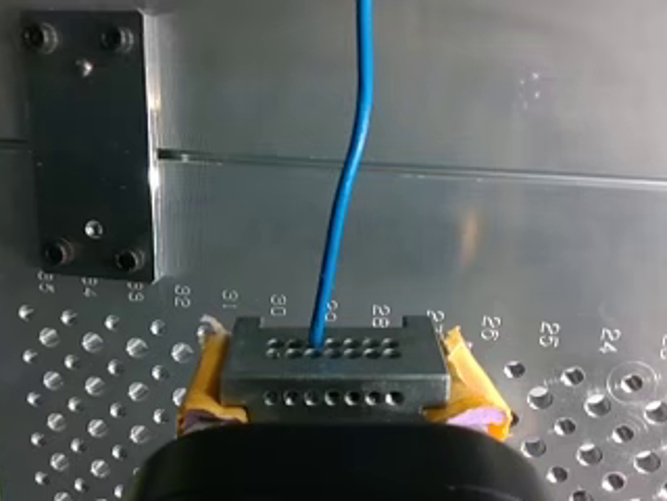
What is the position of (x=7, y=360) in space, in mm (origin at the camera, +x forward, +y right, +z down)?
(272, -143, 48)

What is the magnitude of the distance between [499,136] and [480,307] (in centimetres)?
6.1

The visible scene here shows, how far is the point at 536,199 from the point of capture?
0.21 meters

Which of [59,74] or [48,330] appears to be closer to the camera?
[59,74]

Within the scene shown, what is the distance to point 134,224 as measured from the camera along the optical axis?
240 mm

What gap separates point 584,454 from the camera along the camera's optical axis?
0.23 meters

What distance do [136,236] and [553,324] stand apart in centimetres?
15.8

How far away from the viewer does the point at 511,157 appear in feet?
0.70

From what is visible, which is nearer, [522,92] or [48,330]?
[522,92]

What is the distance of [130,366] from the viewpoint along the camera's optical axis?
0.26 meters

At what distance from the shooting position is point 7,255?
0.26m

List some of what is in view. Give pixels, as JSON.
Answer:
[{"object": "blue cable", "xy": [342, 209]}]

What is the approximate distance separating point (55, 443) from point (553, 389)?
8.41 inches

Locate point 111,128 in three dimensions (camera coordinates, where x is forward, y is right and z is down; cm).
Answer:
(23.3, -8.2, -4.5)

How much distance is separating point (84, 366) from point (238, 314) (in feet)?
0.25

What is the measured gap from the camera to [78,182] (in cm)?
24.1

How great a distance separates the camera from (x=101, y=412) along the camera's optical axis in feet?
0.89

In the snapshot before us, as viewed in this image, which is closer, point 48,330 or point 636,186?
point 636,186
